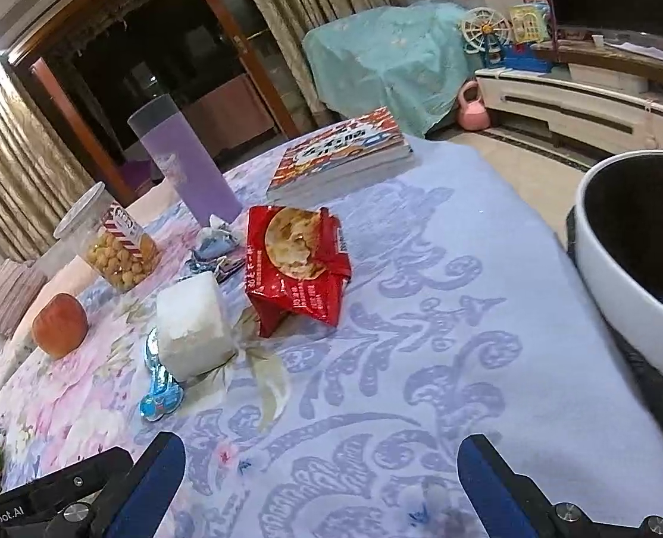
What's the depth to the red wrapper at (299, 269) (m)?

0.228 m.

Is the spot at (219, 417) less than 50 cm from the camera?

Yes.

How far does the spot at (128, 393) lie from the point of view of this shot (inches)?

10.2 in.

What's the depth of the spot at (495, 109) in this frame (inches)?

63.3 in.

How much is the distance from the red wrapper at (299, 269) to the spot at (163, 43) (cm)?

373.7 cm.

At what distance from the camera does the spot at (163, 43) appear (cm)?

278.4 cm.

